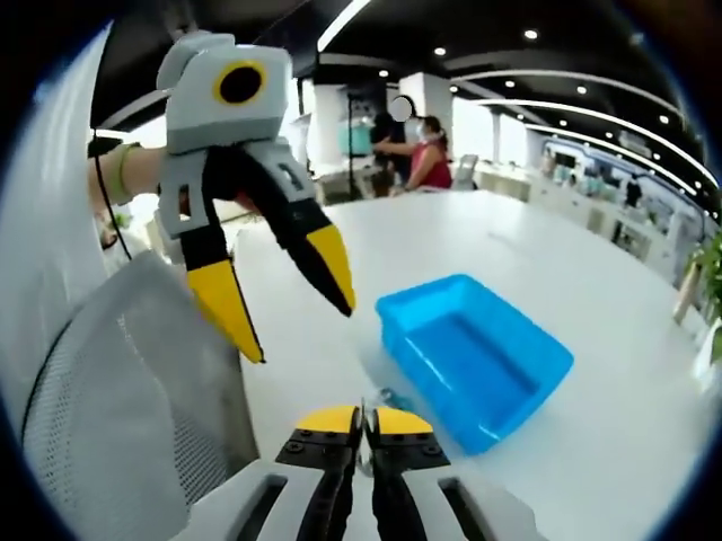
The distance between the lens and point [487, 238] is 50.7 centimetres.
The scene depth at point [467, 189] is 184.7 centimetres.
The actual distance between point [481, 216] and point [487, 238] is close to 19.1 centimetres.
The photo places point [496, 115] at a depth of 373.8 centimetres.
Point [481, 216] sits 65.4 centimetres from the camera.
